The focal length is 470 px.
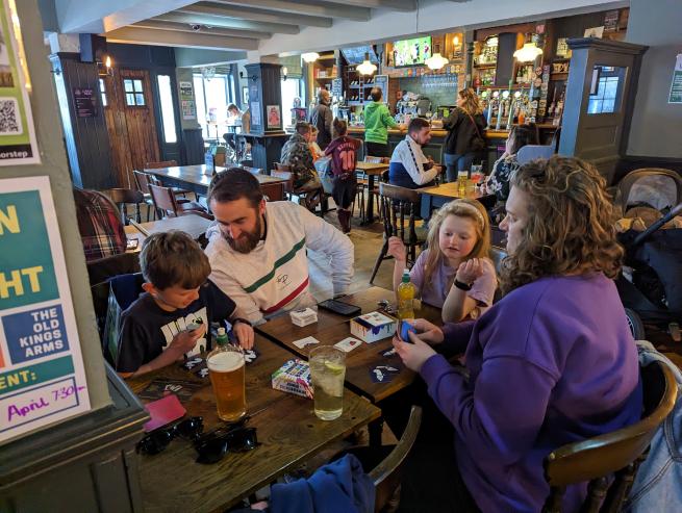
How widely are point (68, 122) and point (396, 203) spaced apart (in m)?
5.03

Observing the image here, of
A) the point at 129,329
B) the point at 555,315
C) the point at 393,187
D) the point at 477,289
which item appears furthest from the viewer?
the point at 393,187

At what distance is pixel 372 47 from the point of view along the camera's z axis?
9914 mm

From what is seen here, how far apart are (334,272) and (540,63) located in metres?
6.78

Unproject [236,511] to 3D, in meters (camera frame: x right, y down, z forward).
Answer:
(-0.18, 0.44, 0.80)

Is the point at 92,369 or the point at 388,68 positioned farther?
the point at 388,68

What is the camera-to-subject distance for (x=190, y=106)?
33.8ft

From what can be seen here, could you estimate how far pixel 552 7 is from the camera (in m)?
4.66

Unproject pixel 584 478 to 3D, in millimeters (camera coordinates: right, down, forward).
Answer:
(500, 455, 956)

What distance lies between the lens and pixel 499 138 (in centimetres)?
713

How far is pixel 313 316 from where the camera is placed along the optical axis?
1.80 meters

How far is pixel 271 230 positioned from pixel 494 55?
24.7ft

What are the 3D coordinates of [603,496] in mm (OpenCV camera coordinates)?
(589, 540, 1045)

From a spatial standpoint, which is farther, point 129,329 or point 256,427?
point 129,329

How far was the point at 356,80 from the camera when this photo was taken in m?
10.8

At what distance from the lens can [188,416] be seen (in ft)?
4.03

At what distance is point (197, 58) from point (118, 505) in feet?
33.7

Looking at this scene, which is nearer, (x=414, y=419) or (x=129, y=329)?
(x=414, y=419)

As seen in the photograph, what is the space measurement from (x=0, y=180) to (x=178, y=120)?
10463 millimetres

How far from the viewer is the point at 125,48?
922cm

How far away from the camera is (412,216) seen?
3.99 meters

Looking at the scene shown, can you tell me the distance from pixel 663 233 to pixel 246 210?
7.72ft

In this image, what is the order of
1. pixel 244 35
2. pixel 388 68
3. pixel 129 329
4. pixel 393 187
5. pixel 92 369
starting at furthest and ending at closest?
pixel 388 68 → pixel 244 35 → pixel 393 187 → pixel 129 329 → pixel 92 369
